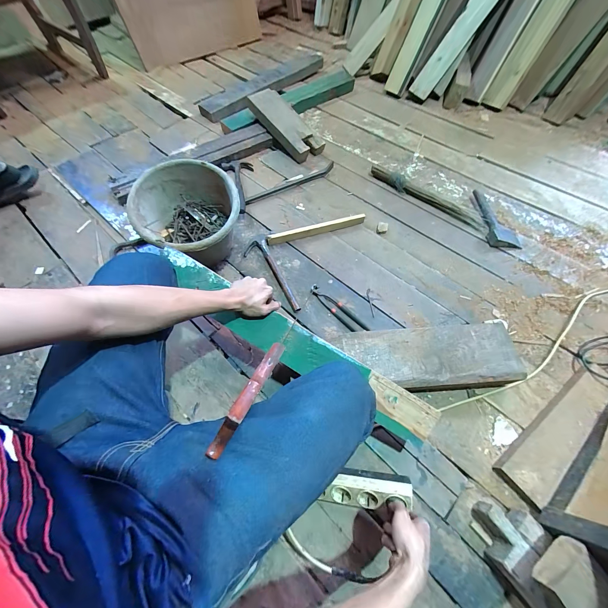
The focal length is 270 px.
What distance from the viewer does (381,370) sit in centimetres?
64.0

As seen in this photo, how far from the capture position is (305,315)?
0.800m

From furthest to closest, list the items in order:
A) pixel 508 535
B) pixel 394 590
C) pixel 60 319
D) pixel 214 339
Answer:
pixel 214 339, pixel 508 535, pixel 394 590, pixel 60 319

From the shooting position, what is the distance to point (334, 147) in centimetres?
113.7

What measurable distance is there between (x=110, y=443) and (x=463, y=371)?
703 mm

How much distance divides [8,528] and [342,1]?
2194mm

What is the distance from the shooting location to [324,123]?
1.228m

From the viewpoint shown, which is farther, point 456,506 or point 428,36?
point 428,36

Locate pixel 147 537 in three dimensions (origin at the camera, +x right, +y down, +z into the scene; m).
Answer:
(-0.182, 0.271, 0.309)

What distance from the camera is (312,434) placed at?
0.401 metres

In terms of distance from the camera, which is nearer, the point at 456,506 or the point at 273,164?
the point at 456,506

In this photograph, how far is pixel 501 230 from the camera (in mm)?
901

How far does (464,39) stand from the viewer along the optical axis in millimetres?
1145

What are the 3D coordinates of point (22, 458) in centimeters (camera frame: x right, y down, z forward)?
(-23.6, 12.9, 22.3)

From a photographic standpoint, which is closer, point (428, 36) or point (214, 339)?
point (214, 339)

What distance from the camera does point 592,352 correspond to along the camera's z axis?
0.725m

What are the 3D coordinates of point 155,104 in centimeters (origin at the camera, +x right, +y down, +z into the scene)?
(-79.0, -106.5, 141.5)

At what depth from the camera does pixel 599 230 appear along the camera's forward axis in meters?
0.915

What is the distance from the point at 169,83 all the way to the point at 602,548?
8.012ft

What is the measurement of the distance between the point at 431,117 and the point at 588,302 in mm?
1070

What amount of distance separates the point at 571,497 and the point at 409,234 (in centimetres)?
77.5

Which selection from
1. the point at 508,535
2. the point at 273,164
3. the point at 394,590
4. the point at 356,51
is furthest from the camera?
the point at 356,51

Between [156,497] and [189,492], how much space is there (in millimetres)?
37
